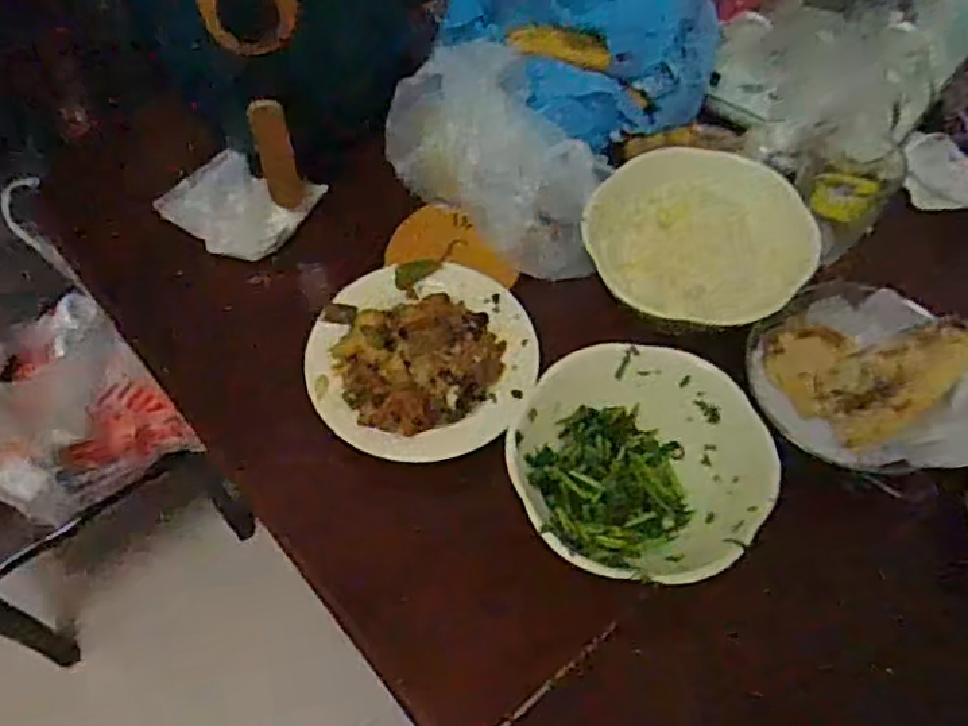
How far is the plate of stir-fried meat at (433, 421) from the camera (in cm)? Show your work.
Opposite edges: (304, 363), (540, 363)
Real span ≈ 21.3 cm
Span in pixels = 540 - 304 = 236 px
Focal length ≈ 800 px
Depth = focal length × real span / span in pixels = 800 × 21.3 / 236 = 72.2 cm
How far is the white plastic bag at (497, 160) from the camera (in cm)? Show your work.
Opposite edges: (417, 70), (589, 275)
Real span ≈ 26.2 cm
Span in pixels = √((589 - 417)² + (275 - 70)²) = 268 px
Depth = focal length × real span / span in pixels = 800 × 26.2 / 268 = 78.2 cm
